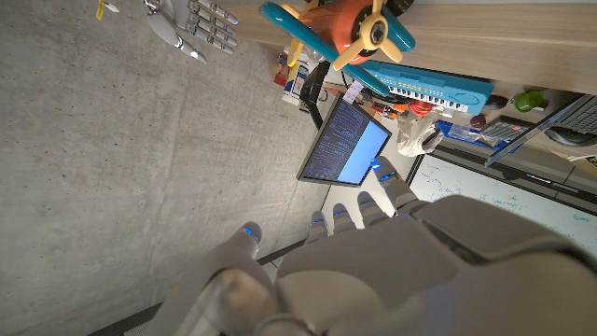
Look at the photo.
1. How far away does pixel column 395, row 41 sit from the point where this was shot? Give it in mm.
342
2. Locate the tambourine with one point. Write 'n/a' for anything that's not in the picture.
n/a
